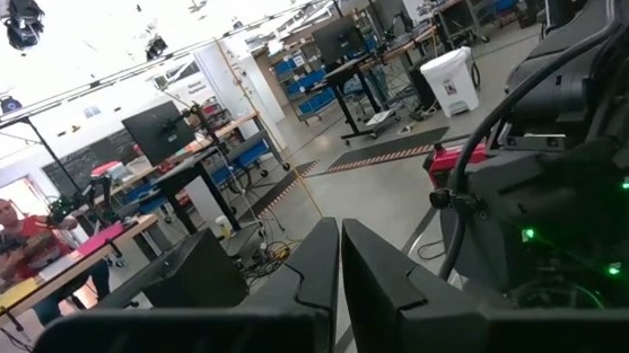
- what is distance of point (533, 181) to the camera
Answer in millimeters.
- 219 mm.
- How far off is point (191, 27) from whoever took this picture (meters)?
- 5.133 m.
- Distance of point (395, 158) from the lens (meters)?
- 3.570 m.
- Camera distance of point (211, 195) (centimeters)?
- 350.3 cm.
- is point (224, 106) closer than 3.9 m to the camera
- No.
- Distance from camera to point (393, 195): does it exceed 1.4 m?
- Yes.
